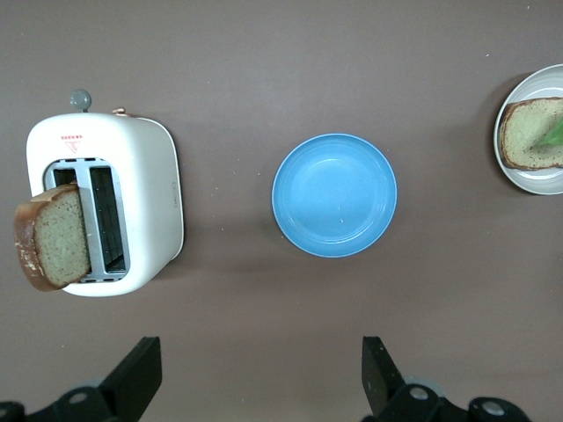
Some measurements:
Give the depth of the point at column 485, row 80 relative to the camera. A rough figure will do. 0.53 metres
Tell me how far into the scene the point at column 494, row 265 sits, measured from the camera. A rough figure will do. 0.59 metres
How far back from the lens is the point at column 263, row 222? A rough figure will do. 0.57 metres
Looking at this photo, is the point at column 442, row 297 farther from the camera than the point at column 380, row 372? Yes
